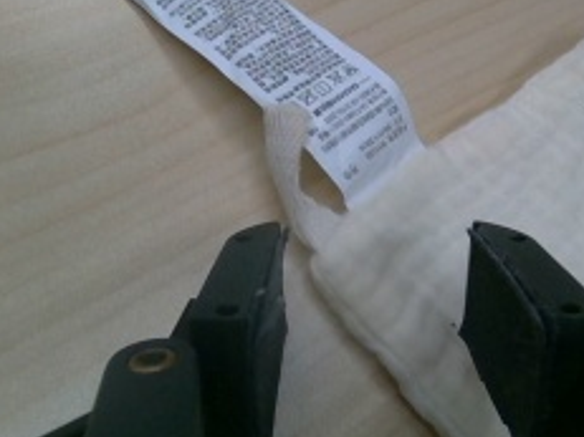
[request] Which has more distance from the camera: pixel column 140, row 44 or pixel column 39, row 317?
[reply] pixel column 140, row 44
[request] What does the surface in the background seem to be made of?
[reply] Wood
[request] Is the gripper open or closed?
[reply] Open
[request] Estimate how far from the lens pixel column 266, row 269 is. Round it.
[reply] approximately 0.08 m
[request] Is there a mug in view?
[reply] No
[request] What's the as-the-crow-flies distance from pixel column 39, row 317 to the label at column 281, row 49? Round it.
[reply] approximately 0.09 m
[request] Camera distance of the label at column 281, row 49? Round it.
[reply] approximately 0.15 m
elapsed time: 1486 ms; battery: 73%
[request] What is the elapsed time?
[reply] 1486 ms
